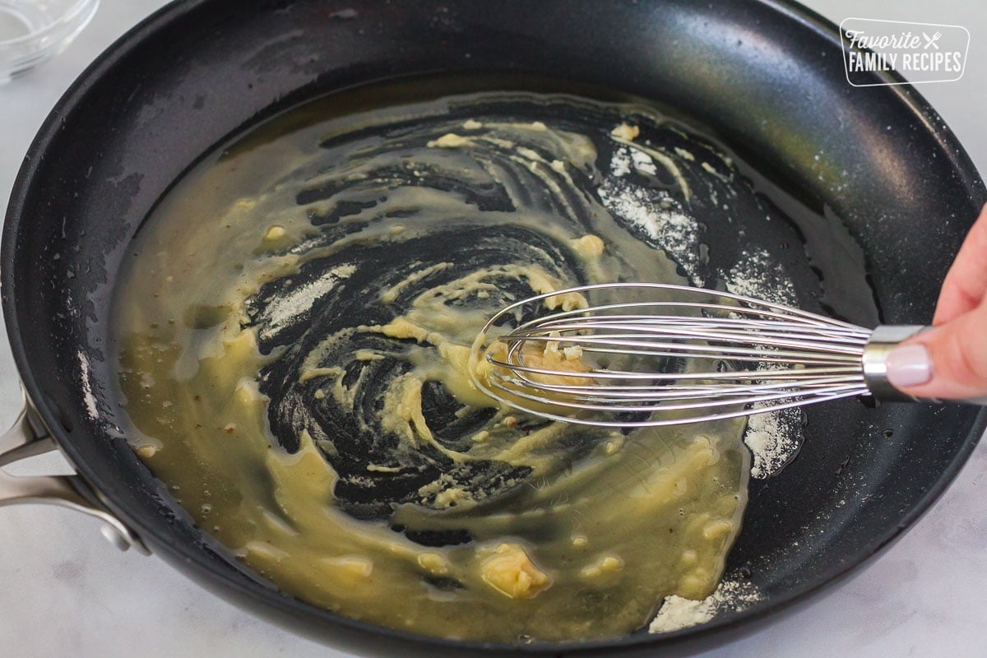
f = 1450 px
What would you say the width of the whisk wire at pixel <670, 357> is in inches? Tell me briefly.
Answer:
Roughly 1.8 inches.
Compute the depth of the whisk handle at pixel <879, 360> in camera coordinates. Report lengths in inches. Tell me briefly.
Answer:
Somewhere near 16.1 inches.
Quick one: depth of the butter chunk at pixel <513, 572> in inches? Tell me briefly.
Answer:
Roughly 17.9 inches from the viewpoint.
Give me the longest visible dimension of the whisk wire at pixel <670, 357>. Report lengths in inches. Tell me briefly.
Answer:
Somewhere around 5.2 inches.
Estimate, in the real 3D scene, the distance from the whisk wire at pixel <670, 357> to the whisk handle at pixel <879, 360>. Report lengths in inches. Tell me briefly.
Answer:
It's about 4.8 inches.
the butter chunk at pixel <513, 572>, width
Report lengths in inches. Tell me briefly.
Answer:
0.6 inches, roughly.
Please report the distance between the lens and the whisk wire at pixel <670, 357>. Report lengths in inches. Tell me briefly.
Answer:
Somewhere near 20.5 inches.
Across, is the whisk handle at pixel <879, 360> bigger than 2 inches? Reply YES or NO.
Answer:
NO
